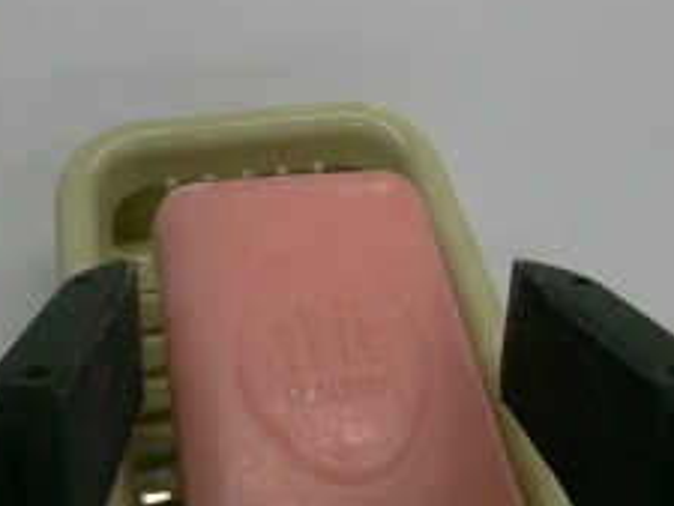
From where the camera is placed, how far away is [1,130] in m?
0.171

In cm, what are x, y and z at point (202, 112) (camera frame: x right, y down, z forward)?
(-4.0, -4.1, 18.7)

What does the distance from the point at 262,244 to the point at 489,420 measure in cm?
4.8

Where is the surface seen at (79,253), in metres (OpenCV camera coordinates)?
(-0.051, 0.000, 0.124)

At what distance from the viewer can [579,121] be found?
211mm

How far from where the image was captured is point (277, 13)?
0.211m

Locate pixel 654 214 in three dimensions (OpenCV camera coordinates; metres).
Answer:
(0.089, -0.011, 0.198)

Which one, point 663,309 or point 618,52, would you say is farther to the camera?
point 618,52

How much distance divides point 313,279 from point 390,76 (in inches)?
4.42

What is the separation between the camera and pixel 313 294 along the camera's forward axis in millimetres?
112

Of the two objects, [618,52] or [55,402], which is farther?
[618,52]

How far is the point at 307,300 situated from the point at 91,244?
0.157 feet

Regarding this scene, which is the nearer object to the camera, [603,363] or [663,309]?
[603,363]

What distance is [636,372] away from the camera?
0.243 feet

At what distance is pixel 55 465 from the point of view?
0.210 feet

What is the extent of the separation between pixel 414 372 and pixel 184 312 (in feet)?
0.131

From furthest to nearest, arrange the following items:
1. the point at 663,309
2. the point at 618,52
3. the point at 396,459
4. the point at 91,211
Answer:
the point at 618,52
the point at 663,309
the point at 91,211
the point at 396,459

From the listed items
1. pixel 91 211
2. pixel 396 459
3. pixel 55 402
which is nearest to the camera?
pixel 55 402

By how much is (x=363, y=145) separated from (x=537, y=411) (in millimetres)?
83

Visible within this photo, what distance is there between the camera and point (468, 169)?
0.636ft

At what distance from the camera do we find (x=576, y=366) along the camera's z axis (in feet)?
0.276

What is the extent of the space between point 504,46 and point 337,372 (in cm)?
15.4

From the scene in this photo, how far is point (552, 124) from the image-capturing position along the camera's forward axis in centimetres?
20.8
